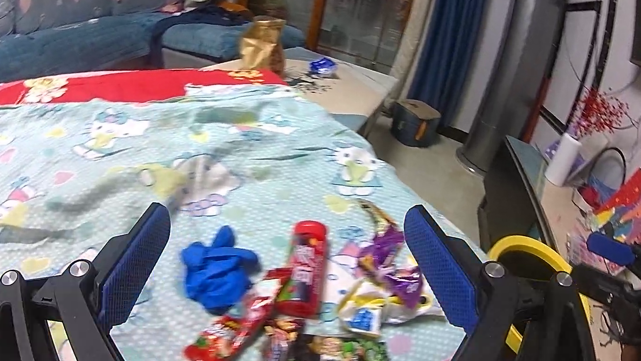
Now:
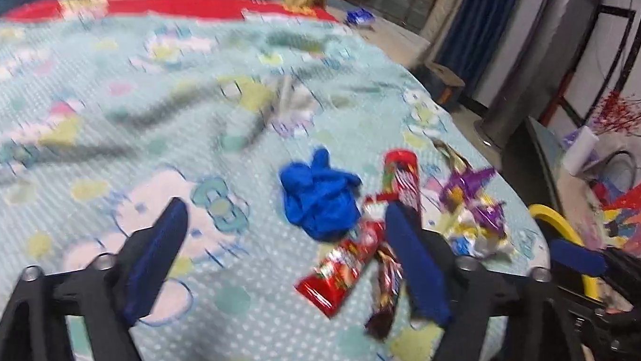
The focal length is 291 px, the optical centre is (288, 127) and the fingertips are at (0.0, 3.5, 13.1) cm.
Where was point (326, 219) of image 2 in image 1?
[210, 296]
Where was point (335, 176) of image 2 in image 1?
[228, 255]
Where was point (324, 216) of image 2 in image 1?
[208, 294]
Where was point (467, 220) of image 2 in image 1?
[368, 293]
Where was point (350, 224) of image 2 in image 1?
[234, 301]
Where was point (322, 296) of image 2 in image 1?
out of view
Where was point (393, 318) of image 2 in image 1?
out of view
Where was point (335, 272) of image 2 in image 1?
[211, 344]
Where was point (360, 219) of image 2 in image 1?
[246, 296]
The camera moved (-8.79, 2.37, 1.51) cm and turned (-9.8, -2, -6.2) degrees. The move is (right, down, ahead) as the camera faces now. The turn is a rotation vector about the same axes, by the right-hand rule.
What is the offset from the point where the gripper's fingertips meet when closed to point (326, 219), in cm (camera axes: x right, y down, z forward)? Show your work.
Match in image 1: (210, 296)
Lens distortion: too large to triangulate
Depth by eye ≈ 18.8 cm
Right of the camera ≈ 2.6 cm
Down from the camera ≈ 6.2 cm
From the fingertips = (right, down, depth) - fingertips = (2.6, 6.2, 18.8) - (0.0, 3.5, 13.1) = (2.6, 2.7, 5.7) cm
Is that point where the fingertips would close? no
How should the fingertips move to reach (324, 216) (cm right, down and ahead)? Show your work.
Match in image 1: (208, 294)
Lens distortion: too large to triangulate
Depth by eye ≈ 19.0 cm
Right of the camera ≈ 2.5 cm
Down from the camera ≈ 6.0 cm
From the fingertips = (right, down, depth) - fingertips = (2.5, 6.0, 19.0) - (0.0, 3.5, 13.1) = (2.5, 2.5, 5.9) cm
Is that point where the fingertips would close? no
